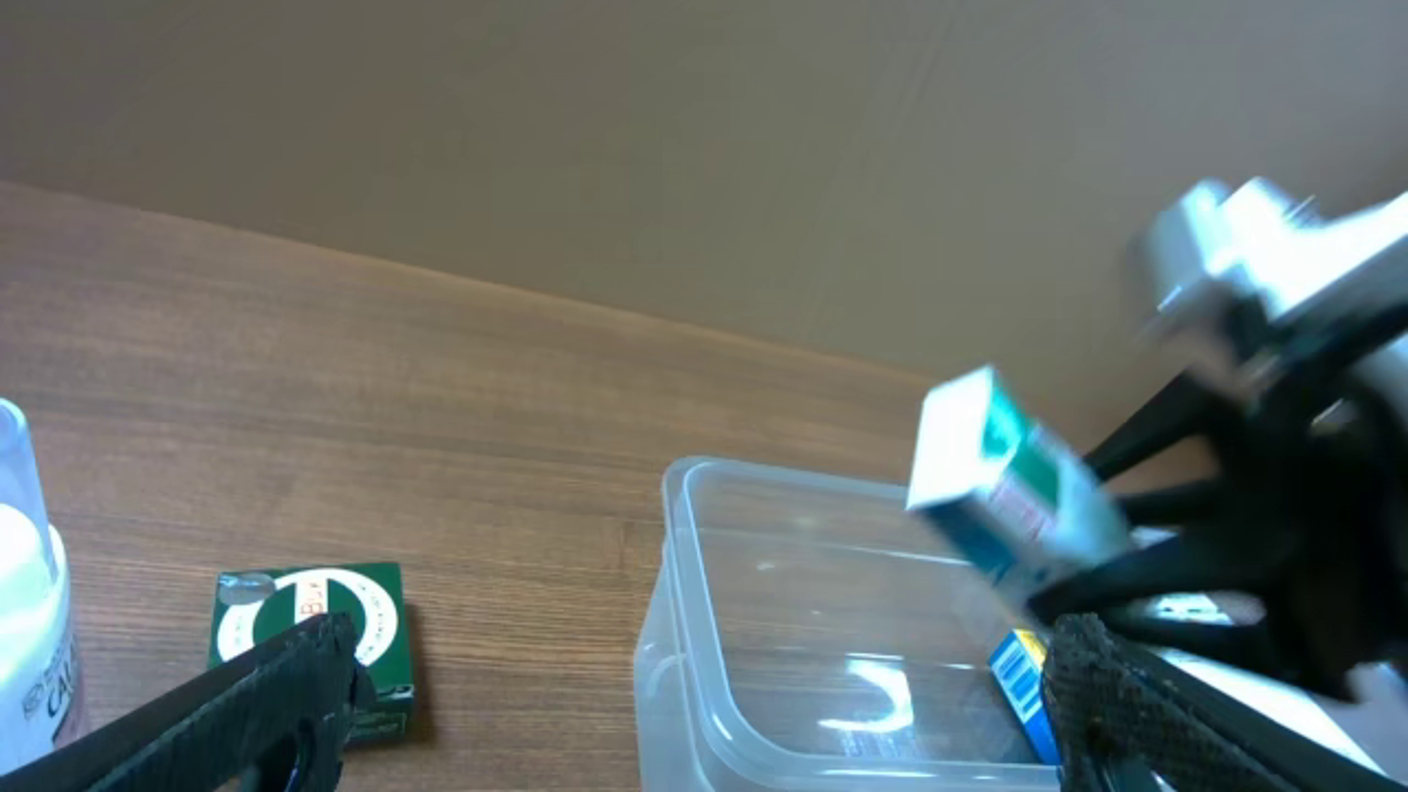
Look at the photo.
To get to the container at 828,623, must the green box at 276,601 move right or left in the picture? Right.
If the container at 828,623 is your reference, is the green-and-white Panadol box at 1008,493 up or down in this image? Up.
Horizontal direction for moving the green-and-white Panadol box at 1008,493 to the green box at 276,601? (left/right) Left.
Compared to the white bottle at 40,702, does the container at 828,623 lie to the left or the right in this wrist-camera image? Right.
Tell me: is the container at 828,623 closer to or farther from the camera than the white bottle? Farther.
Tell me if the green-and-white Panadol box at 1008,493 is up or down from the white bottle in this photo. Up.
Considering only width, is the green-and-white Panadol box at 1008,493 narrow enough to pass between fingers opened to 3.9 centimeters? No.
